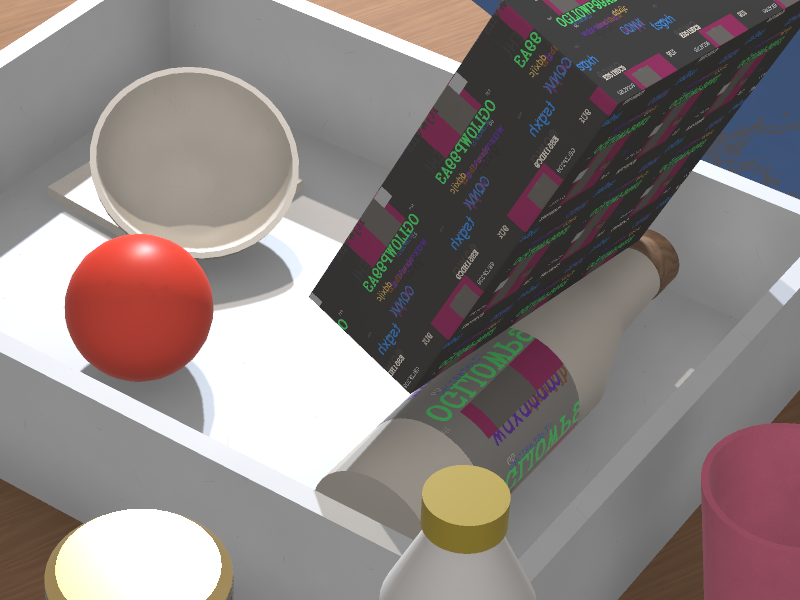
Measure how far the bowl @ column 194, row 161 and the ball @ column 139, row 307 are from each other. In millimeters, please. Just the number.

152

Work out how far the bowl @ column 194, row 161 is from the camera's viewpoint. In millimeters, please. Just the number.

1211

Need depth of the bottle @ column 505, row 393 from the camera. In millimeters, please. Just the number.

1038

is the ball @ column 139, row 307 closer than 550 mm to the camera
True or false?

False.

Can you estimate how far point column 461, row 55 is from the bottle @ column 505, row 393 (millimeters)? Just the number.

356

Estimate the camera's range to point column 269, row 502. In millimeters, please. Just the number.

969

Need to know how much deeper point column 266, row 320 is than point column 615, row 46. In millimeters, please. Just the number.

240

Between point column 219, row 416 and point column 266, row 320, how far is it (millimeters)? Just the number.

71

